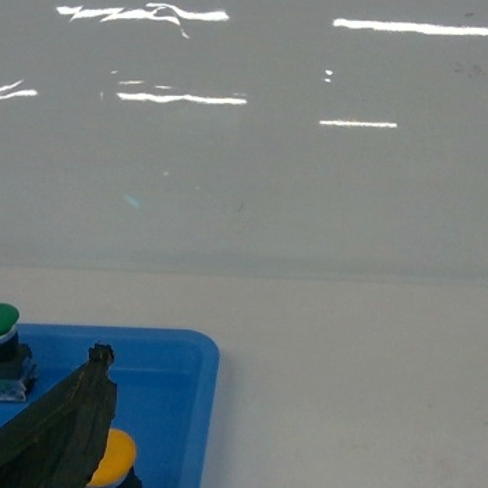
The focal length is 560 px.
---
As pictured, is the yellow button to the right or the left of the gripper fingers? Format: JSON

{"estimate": "left"}

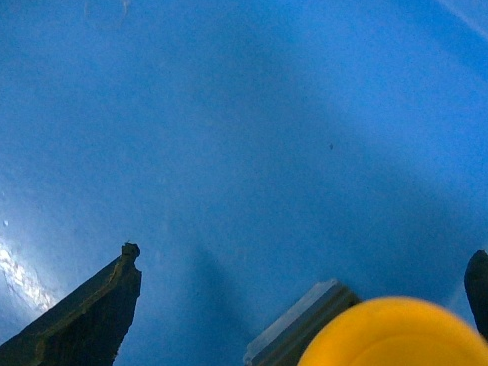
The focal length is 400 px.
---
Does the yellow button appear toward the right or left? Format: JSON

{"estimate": "right"}

